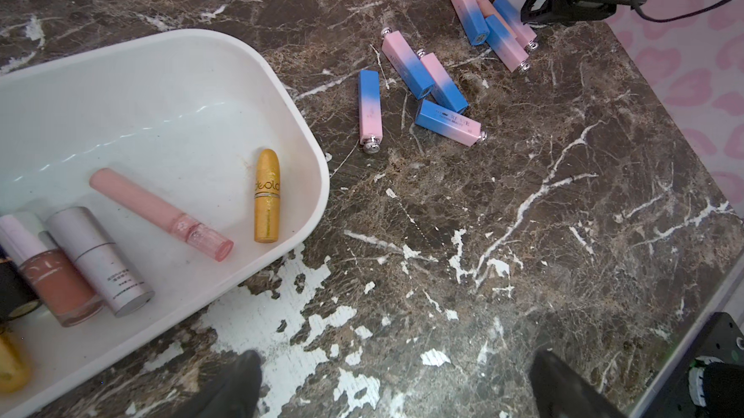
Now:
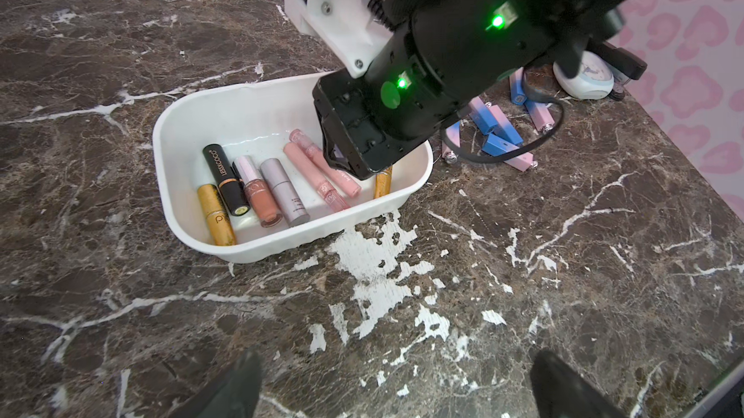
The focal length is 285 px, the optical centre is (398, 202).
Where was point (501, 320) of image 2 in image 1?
[445, 359]
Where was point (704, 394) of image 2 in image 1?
[654, 376]
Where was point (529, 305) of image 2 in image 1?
[478, 328]
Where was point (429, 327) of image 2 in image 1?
[353, 396]
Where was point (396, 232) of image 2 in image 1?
[300, 273]
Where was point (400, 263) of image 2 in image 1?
[308, 319]
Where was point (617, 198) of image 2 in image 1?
[579, 161]
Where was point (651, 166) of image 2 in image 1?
[616, 111]
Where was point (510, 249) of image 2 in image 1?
[455, 260]
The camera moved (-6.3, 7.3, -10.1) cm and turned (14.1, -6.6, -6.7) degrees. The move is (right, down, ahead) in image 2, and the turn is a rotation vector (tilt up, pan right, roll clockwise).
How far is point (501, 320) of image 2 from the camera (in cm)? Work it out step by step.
Same point in image 1: (445, 359)
Lens distortion: small, but non-square pixels can throw off triangulation
Estimated depth ≈ 30.9 cm
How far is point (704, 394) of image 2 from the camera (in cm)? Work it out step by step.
Same point in image 1: (654, 376)
Lens distortion: small, but non-square pixels can throw off triangulation
Estimated depth ≈ 32.2 cm
